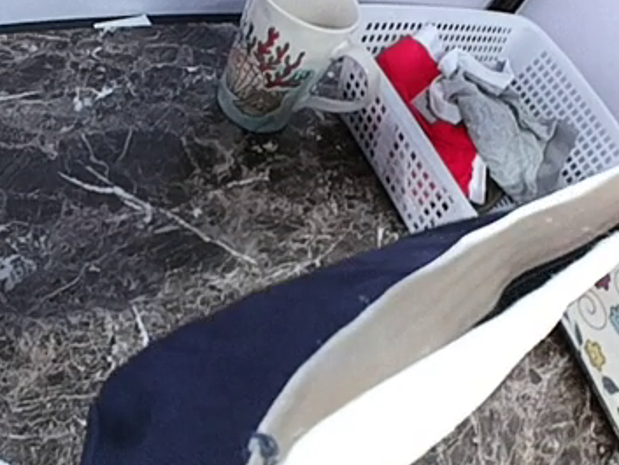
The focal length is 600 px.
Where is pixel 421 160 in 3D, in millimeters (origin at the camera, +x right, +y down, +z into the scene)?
(94, -59, 493)

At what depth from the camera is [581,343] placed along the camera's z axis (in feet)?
1.882

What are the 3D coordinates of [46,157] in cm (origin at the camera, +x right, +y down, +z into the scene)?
(-20.8, -5.9, 44.4)

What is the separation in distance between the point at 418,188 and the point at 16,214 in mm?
329

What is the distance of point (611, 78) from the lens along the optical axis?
2.561ft

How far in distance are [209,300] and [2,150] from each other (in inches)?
8.01

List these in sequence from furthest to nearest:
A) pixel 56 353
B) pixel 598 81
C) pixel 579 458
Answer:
1. pixel 598 81
2. pixel 579 458
3. pixel 56 353

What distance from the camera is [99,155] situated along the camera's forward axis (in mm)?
466

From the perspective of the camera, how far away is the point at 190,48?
575 millimetres

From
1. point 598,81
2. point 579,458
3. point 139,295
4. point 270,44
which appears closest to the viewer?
point 139,295

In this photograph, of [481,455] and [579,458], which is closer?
[481,455]

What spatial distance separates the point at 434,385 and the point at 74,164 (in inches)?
16.01

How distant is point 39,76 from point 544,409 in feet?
1.804

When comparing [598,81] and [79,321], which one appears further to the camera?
[598,81]

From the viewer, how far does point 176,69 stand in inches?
21.66

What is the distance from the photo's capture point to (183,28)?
1.921 feet

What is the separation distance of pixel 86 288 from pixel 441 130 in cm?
37.5

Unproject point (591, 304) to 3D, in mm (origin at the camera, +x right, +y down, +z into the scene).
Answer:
(313, 80, 616)

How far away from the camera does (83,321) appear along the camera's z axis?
15.38 inches

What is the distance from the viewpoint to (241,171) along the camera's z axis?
0.518m

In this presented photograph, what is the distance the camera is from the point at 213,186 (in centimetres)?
49.8

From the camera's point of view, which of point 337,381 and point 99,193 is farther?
point 99,193

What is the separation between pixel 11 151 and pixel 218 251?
18.4 centimetres
